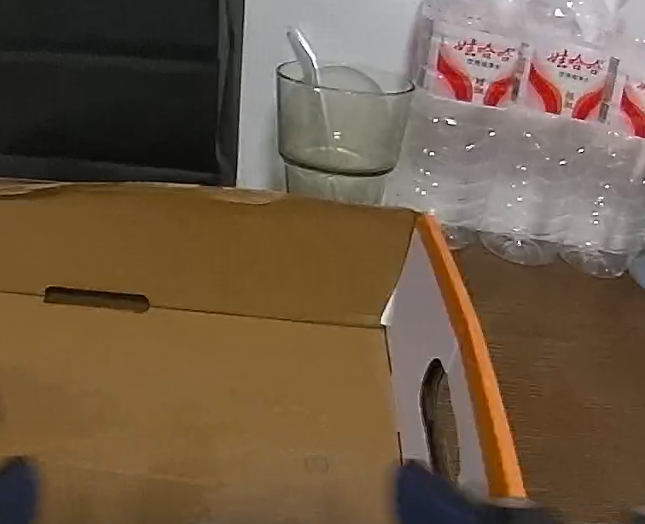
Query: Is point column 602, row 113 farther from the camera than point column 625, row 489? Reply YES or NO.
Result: YES
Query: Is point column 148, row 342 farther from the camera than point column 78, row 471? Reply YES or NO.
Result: YES
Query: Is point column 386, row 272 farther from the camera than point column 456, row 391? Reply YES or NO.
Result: YES
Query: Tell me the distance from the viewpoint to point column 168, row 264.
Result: Approx. 318 millimetres
